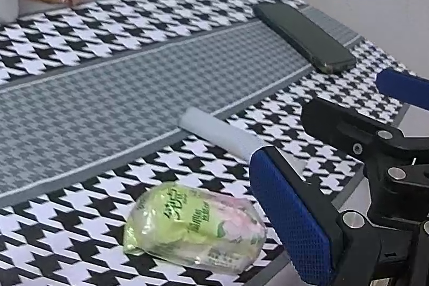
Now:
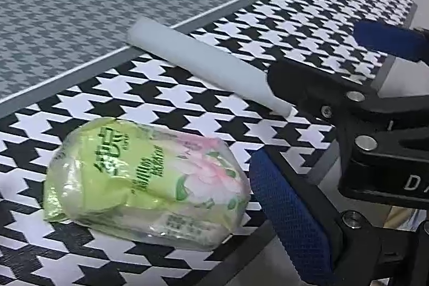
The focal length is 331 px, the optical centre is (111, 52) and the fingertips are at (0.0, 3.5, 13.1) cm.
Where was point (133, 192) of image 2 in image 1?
[188, 232]
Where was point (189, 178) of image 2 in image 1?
[226, 223]
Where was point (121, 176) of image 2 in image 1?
[182, 220]
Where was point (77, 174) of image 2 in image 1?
[153, 219]
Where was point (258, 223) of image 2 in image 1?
[272, 258]
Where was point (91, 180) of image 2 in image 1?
[161, 223]
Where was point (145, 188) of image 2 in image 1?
[197, 229]
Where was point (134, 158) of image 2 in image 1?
[191, 209]
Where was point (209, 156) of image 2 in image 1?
[239, 210]
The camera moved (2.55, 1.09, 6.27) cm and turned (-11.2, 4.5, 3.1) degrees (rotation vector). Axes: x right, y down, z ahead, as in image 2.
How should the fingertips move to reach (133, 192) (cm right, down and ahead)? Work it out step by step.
In image 1: (188, 232)
Lens distortion: too large to triangulate
Estimated depth ≈ 11.2 cm
Right of the camera ≈ 0.8 cm
Down from the camera ≈ 5.0 cm
Offset = (right, down, depth) − fingertips = (0.8, 5.0, 11.2) − (0.0, 3.5, 13.1) = (0.8, 1.5, -1.9) cm
Would closing now pinch that exact spot? maybe
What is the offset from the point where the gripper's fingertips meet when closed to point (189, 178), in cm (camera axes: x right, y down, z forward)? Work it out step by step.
In image 1: (226, 223)
Lens distortion: too large to triangulate
Estimated depth ≈ 11.6 cm
Right of the camera ≈ 2.9 cm
Down from the camera ≈ 4.7 cm
Offset = (right, down, depth) − fingertips = (2.9, 4.7, 11.6) − (0.0, 3.5, 13.1) = (2.9, 1.2, -1.5) cm
Would closing now pinch that exact spot? maybe
